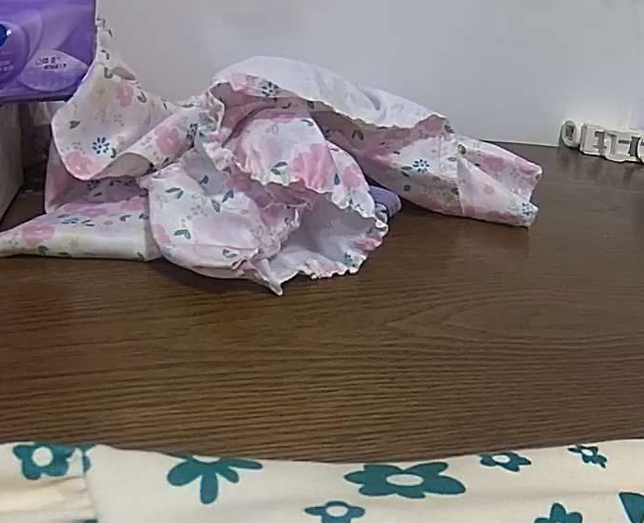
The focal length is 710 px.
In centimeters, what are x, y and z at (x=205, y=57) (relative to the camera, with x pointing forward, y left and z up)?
(58.8, 9.8, 18.1)

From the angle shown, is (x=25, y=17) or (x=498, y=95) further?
(x=498, y=95)

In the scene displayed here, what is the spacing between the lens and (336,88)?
0.374 meters

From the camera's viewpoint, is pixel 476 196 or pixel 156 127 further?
pixel 476 196

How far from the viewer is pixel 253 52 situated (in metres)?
0.597

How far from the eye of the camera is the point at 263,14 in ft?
1.923

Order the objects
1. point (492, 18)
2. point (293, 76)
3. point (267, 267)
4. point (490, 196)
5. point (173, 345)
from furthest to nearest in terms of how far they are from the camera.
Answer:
point (492, 18) → point (490, 196) → point (293, 76) → point (267, 267) → point (173, 345)

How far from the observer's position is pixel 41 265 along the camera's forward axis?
1.085 ft

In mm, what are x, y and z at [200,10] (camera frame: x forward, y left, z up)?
(572, 100, 220)

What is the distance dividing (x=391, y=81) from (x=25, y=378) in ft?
1.572

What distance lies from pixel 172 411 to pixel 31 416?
0.161 ft

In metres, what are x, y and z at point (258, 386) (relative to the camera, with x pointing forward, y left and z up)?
(0.246, 0.022, -0.044)

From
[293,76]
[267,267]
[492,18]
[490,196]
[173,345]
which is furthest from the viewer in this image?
[492,18]

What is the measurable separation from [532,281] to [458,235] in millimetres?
62

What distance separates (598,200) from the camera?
0.512 metres

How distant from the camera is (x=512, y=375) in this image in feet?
0.872

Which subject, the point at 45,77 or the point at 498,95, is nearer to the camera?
the point at 45,77

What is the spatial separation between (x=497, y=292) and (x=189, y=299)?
147 mm

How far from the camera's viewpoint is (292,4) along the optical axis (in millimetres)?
588

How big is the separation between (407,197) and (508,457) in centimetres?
24.8

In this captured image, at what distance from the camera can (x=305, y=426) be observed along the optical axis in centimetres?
22.7

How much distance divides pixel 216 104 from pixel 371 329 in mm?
132

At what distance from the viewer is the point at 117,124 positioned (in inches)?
14.87
